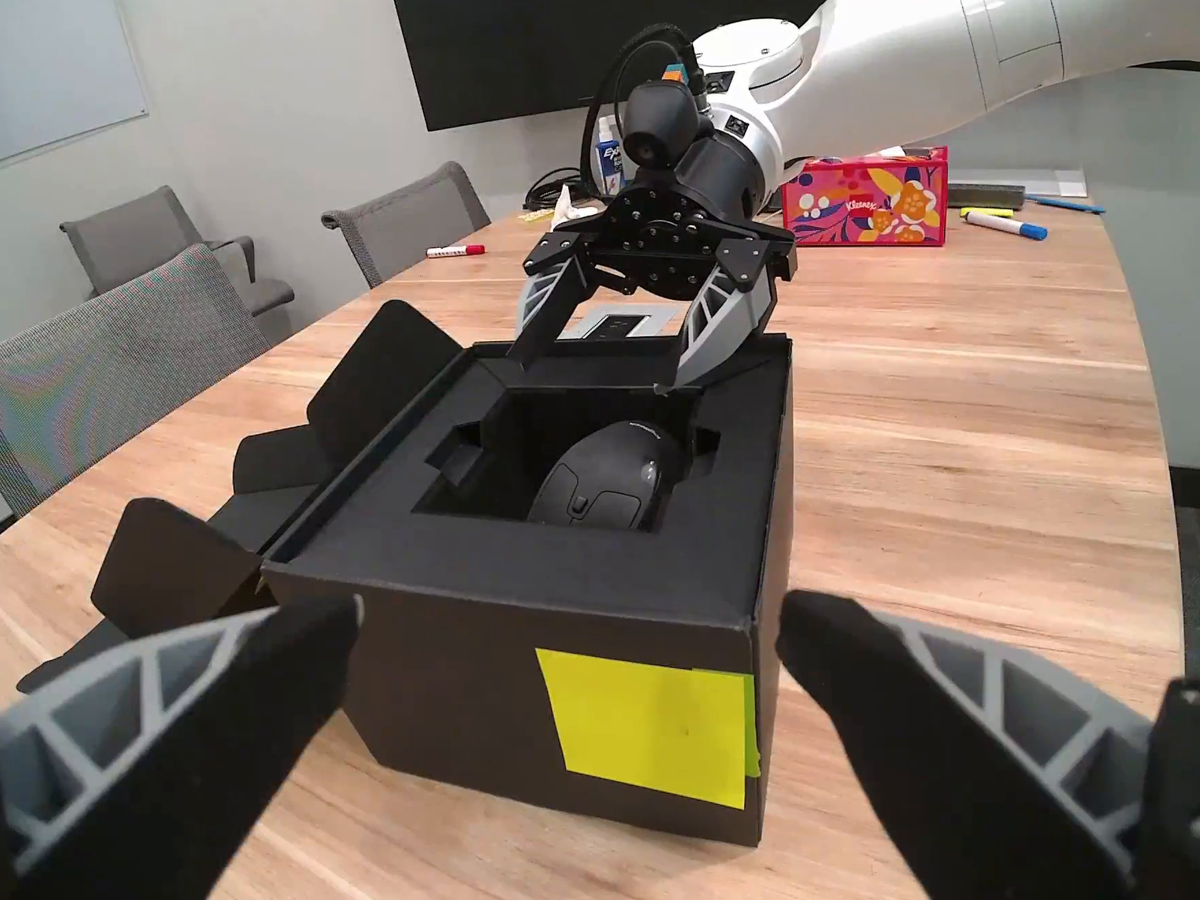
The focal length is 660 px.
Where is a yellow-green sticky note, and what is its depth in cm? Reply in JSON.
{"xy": [655, 727], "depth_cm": 24.4}
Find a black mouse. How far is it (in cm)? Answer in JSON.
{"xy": [603, 480], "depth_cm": 33.7}
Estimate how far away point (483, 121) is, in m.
1.54
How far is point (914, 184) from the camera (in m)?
0.87
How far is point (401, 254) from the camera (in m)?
1.33
